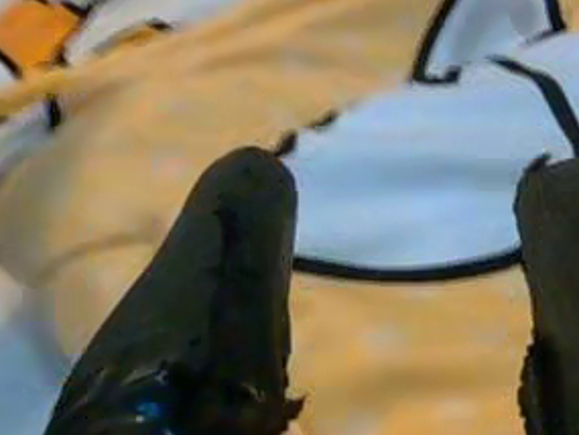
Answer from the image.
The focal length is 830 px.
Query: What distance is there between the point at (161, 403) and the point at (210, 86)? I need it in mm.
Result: Approximately 267mm.
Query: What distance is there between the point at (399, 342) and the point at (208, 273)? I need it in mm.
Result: Approximately 150mm.
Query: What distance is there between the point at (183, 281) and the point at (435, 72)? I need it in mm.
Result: Approximately 262mm.
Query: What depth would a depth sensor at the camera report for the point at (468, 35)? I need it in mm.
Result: Approximately 327mm.
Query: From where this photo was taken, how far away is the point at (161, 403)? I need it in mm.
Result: Approximately 65mm.
